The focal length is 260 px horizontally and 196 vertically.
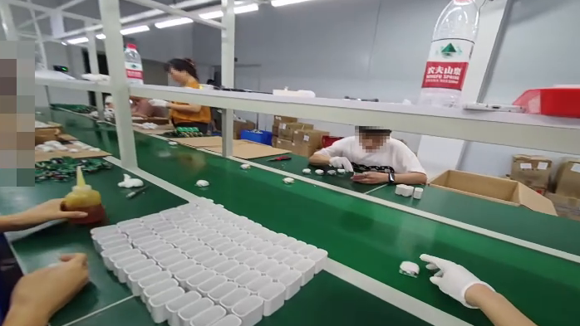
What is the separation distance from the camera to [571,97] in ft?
0.782

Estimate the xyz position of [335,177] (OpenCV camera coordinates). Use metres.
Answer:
(0.227, 0.096, 1.282)

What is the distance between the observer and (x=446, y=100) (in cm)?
37.5

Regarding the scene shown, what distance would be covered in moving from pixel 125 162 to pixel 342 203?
41.86 inches

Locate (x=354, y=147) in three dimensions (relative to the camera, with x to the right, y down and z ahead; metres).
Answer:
(0.356, -0.113, 1.401)

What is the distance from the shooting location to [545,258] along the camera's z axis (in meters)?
0.532

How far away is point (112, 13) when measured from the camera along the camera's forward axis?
1061 mm

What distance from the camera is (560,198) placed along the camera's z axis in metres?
2.269

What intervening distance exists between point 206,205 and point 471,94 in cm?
339.0

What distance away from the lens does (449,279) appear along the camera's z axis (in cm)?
42.2

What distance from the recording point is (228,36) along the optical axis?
1.330 metres

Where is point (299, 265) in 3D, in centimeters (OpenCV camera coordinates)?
(2.2, 26.1, 52.1)

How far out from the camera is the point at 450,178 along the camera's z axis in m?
1.561

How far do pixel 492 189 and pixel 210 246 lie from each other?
1.540 metres

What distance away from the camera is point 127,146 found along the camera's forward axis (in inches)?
52.88
